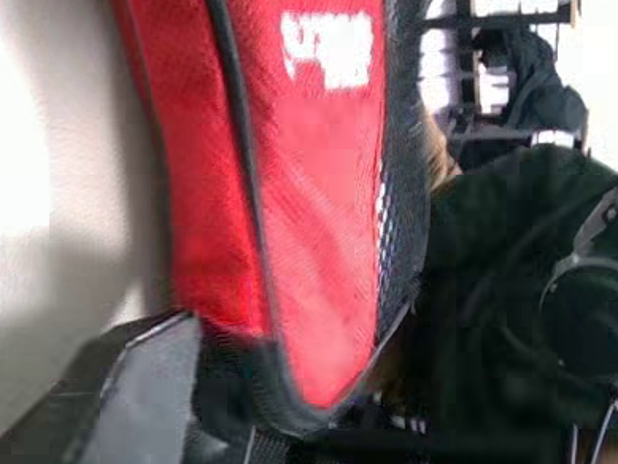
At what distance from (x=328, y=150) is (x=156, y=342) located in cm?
6.1

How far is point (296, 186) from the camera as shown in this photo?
12.1 centimetres

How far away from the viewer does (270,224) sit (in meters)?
0.115

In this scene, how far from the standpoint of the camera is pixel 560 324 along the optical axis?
32.2 cm

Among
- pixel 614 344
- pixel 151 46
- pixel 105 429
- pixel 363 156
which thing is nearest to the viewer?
pixel 105 429

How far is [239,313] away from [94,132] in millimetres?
41

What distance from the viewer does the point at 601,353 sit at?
0.301 meters

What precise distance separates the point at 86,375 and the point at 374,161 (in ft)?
0.330

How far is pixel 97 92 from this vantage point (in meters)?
0.113

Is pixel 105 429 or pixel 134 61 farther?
pixel 134 61

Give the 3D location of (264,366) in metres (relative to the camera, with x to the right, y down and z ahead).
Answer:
(-0.008, 0.025, 0.117)

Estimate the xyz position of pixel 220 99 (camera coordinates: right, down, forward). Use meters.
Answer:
(-0.015, -0.022, 0.105)

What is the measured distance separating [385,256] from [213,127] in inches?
3.19

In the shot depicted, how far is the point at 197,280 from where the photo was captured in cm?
11.7

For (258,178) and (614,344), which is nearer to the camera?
(258,178)

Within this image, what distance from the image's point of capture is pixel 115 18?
0.372 ft

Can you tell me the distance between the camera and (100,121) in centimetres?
11.4

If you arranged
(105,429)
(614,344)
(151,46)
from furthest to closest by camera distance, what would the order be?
1. (614,344)
2. (151,46)
3. (105,429)

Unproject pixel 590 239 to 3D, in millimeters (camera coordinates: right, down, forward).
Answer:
(144, 4, 310)

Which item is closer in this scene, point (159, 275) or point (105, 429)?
point (105, 429)

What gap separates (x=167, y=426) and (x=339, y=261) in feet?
0.204

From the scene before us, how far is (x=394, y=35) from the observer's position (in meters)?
0.172

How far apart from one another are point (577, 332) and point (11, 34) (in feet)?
0.965
